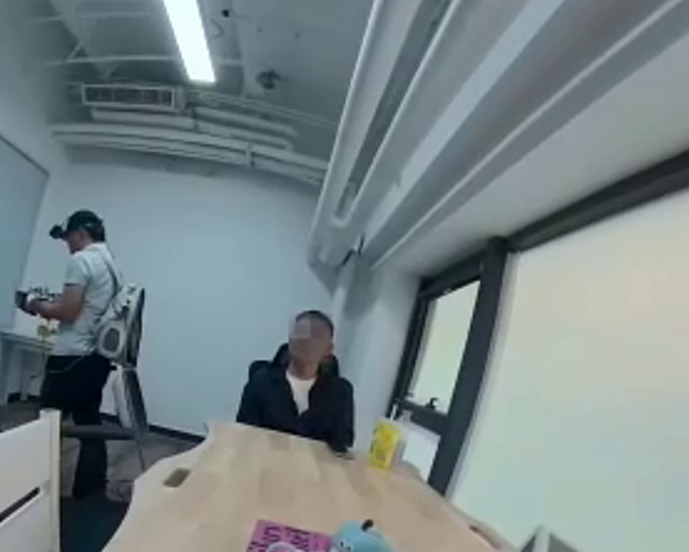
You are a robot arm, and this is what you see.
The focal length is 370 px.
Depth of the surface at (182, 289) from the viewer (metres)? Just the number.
3.35

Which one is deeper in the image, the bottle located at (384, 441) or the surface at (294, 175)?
surface at (294, 175)

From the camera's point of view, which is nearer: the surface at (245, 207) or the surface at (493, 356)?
surface at (493, 356)

